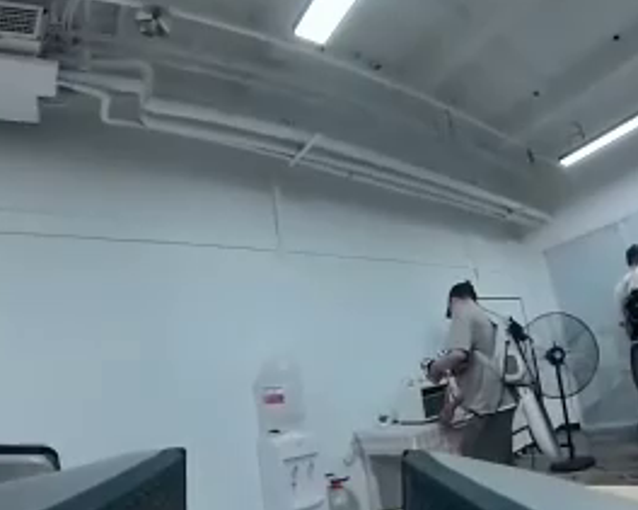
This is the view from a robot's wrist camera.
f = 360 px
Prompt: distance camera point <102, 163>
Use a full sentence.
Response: The depth of point <102, 163> is 2.24 m.

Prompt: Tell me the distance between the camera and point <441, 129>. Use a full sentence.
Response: Relative to the camera, point <441, 129> sits at a depth of 3.50 m.

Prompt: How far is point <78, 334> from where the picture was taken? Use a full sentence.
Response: The distance from the camera to point <78, 334> comes out to 1.82 m.

